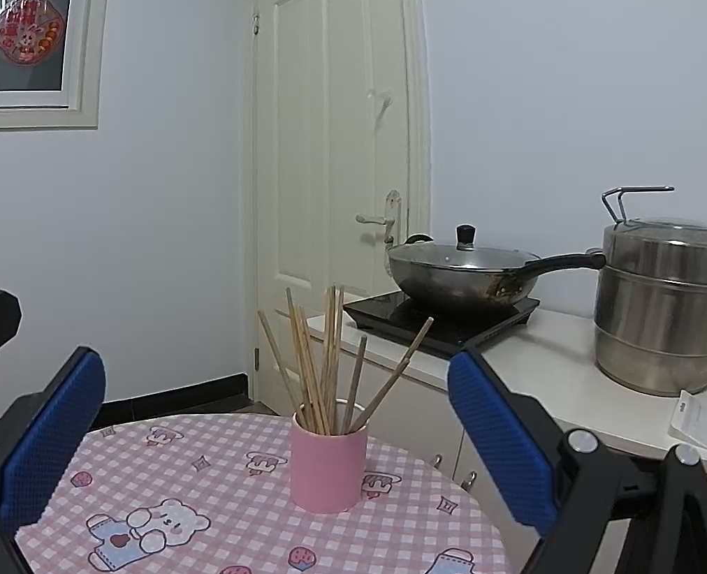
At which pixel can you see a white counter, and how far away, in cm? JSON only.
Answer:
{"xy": [590, 387], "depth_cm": 57.2}

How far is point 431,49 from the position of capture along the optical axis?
107.6 centimetres

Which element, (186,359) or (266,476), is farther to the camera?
(186,359)

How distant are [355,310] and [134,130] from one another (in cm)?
127.2

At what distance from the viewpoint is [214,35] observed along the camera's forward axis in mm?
1611

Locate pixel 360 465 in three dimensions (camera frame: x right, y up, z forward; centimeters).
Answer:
(1.3, -18.9, 43.3)

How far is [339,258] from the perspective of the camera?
1.496 m

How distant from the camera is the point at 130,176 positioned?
4.947 ft

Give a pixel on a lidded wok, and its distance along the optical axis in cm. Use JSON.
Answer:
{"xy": [462, 272], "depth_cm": 72.6}

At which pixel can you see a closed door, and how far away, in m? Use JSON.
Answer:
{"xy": [333, 163], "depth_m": 1.444}

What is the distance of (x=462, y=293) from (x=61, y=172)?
1464 mm

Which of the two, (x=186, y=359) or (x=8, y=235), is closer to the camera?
(x=8, y=235)

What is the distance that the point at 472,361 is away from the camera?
0.119m

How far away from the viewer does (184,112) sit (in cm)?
160.6

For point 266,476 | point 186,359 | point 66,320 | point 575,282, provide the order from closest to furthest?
point 266,476
point 575,282
point 66,320
point 186,359

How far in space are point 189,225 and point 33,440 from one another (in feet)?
5.901

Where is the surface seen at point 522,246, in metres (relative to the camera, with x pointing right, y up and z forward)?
(0.417, 0.088, 1.005)

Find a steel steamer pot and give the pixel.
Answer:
(671,306)

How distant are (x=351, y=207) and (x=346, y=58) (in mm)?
510

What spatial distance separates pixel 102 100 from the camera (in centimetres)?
135.7

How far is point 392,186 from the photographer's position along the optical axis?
4.181 feet
